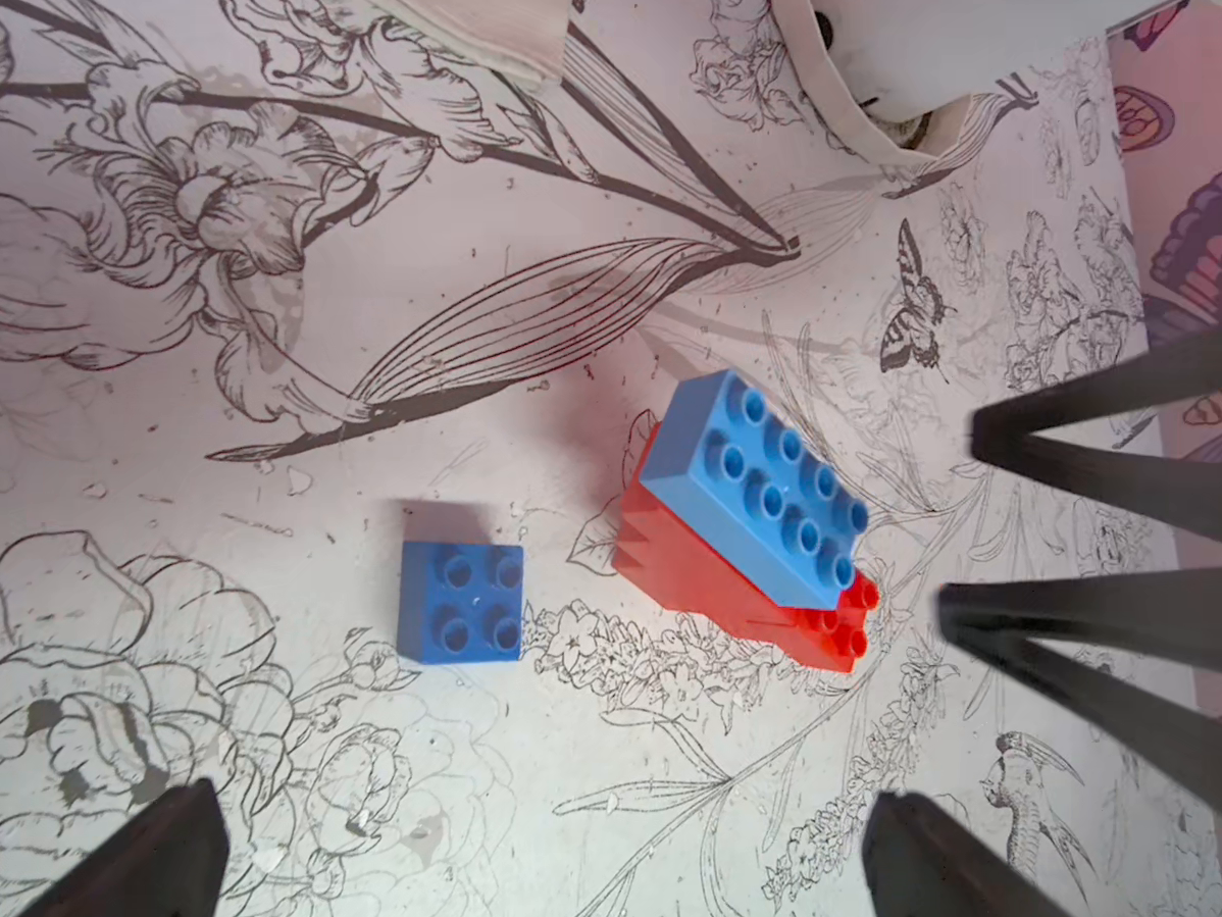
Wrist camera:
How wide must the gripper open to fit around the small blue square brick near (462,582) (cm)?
3.5 cm.
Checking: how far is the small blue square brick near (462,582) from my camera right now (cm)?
19.2 cm.
